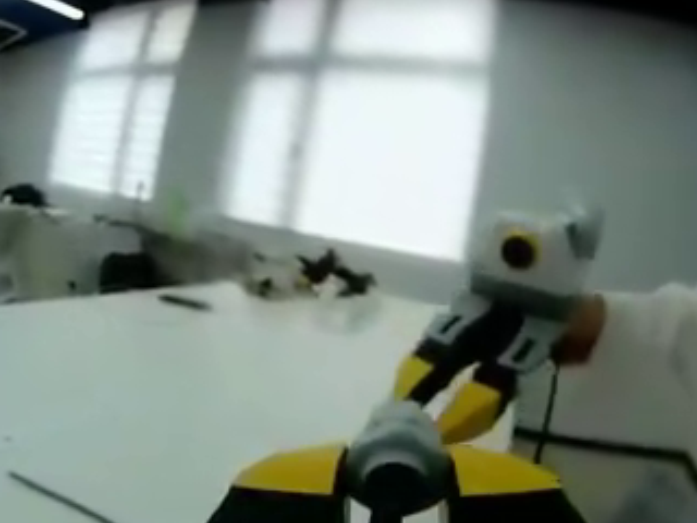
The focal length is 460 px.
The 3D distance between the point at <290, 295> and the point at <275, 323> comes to 0.36 m.
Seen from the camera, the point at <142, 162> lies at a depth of 3.15 m.
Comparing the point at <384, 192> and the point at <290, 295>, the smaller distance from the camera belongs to the point at <290, 295>.
